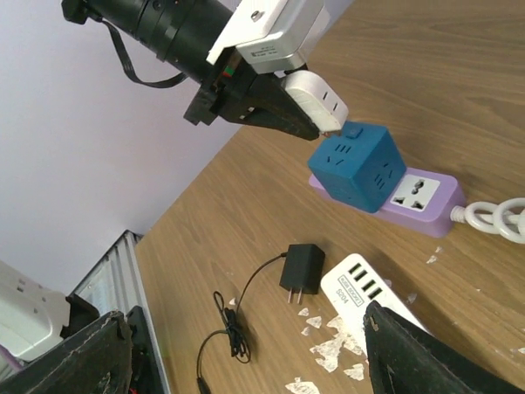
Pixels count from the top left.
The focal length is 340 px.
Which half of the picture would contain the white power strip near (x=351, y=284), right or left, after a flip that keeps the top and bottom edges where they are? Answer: Left.
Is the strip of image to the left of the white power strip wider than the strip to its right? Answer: Yes.
